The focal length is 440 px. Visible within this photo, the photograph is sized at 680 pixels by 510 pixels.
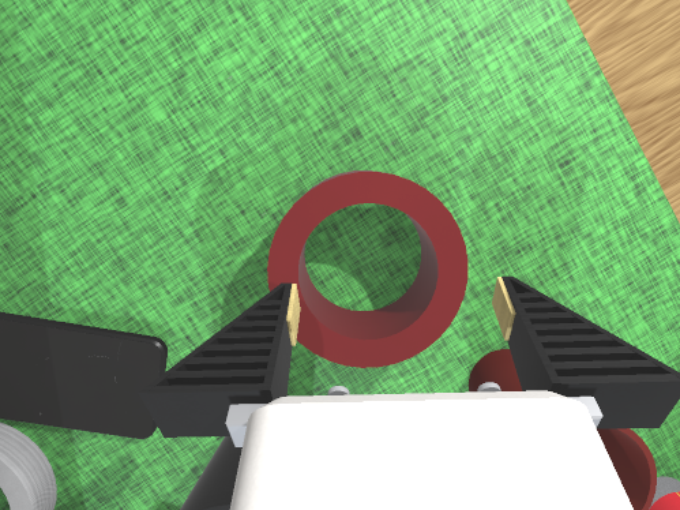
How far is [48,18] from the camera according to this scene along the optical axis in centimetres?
25.5

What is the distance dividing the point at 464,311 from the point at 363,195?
0.386ft

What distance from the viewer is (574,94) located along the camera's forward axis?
265 mm

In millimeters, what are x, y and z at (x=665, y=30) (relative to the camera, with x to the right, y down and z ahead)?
(671, -461, 865)

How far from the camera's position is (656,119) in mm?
902

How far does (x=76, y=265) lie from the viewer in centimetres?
28.6

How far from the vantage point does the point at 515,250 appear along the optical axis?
0.937ft

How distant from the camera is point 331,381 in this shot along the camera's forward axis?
304 millimetres

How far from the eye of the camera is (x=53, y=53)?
0.259 meters

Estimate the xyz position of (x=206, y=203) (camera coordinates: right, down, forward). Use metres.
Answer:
(-0.084, -0.033, 0.278)

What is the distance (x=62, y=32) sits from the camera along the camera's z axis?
257 mm

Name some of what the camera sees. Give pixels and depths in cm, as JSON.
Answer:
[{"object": "phone", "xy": [42, 371], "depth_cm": 29.2}]
